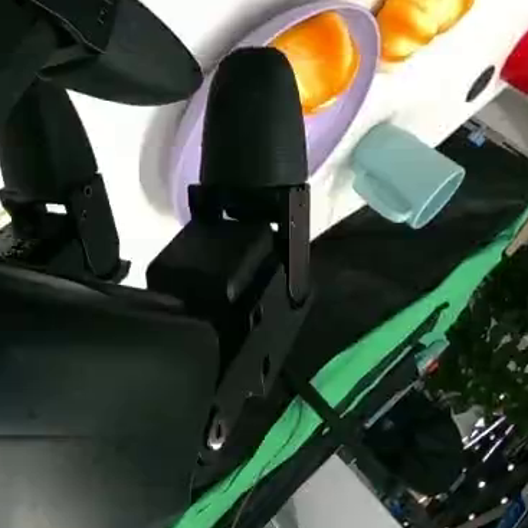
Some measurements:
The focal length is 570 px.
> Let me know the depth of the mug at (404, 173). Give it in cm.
approx. 56.5 cm
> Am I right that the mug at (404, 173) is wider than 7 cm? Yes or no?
yes
